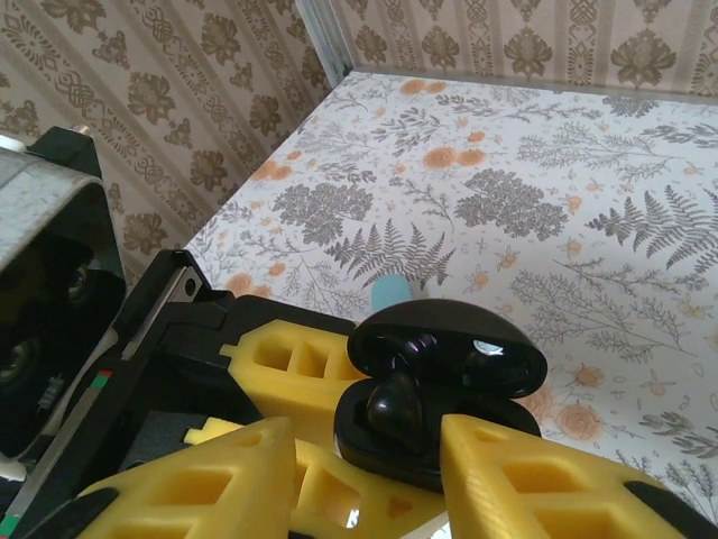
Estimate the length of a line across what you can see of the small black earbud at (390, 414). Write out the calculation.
Real span ≈ 1.1 cm
Endpoints: (367, 419), (421, 409)
Span in the image = √((421 - 367)² + (419 - 409)²) = 55 px
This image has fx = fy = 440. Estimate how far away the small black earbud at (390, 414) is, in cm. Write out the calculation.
Distance = focal length · real span / span in the image = 440 · 1.1 / 55 = 8.8 cm
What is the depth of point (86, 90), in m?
0.550
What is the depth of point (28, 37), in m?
0.493
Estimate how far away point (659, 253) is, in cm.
39.5
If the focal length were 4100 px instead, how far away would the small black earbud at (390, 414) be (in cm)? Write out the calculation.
Distance = focal length · real span / span in the image = 4100 · 1.1 / 55 = 82.0 cm
